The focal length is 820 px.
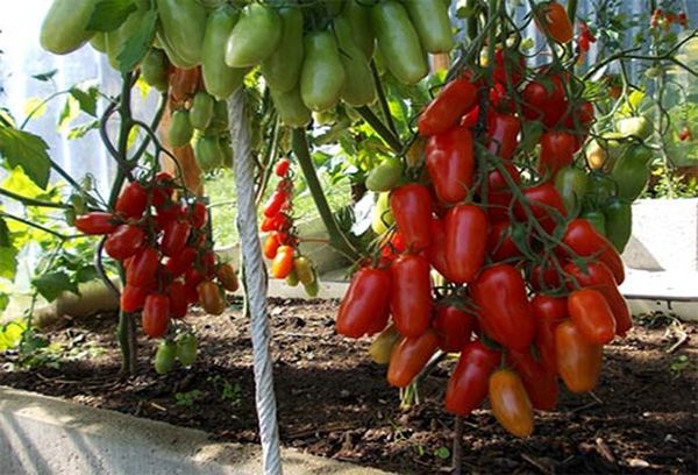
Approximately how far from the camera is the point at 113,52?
79 centimetres

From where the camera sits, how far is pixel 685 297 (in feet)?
7.54

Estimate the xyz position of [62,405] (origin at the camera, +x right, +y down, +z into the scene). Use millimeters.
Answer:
(-515, 302, 1473)

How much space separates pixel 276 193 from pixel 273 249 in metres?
0.13

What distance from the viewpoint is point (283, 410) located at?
1440 millimetres

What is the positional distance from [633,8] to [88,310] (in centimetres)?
390

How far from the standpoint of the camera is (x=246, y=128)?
827 mm

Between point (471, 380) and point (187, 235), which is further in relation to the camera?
point (187, 235)

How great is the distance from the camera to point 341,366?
1693mm

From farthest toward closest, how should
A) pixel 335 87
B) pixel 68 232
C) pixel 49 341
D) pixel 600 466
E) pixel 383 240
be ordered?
pixel 68 232, pixel 49 341, pixel 600 466, pixel 383 240, pixel 335 87

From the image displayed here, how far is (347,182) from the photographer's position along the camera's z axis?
3057 mm

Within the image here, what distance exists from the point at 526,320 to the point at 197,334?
1418 mm

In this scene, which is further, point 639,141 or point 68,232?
point 68,232

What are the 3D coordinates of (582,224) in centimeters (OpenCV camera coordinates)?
(21, -1, 73)

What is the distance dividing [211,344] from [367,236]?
44cm

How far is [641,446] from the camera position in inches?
47.5

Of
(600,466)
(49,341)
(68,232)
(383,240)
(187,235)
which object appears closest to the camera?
(383,240)

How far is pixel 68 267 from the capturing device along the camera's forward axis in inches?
79.4

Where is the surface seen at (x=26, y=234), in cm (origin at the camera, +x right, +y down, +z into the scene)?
(-82, -1, 207)

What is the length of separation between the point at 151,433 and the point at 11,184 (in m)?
0.95

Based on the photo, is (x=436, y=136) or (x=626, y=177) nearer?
(x=436, y=136)

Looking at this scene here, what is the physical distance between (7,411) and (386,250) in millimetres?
931

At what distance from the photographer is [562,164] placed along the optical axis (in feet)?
2.89
